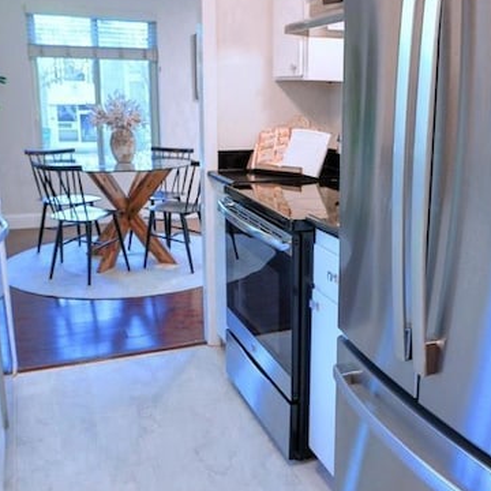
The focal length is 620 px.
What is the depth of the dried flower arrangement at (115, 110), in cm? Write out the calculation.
Edge pixels: (93, 113), (142, 113)
Real span ≈ 35.8 cm
Apparent span = 142 - 93 = 49 px
Distance from the camera = focal length · real span / apparent span = 620 · 35.8 / 49 = 453.0 cm
